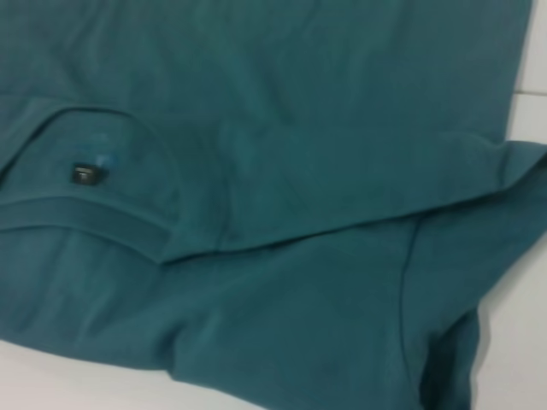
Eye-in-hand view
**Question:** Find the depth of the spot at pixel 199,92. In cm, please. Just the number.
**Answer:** 38.0

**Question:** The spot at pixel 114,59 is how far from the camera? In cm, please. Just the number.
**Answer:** 41.5

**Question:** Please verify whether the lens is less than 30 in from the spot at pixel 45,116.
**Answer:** Yes

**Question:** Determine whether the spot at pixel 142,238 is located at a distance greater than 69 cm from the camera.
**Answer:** No

